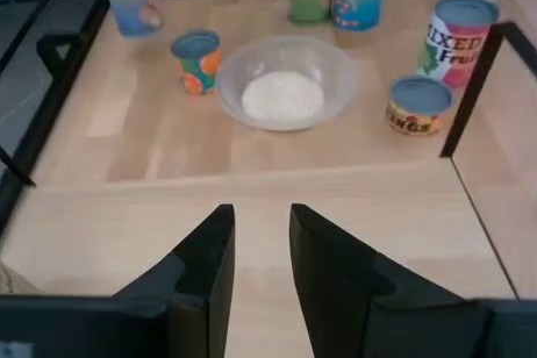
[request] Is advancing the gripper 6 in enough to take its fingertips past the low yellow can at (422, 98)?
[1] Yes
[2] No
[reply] 2
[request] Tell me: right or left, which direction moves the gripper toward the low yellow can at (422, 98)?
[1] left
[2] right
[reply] 2
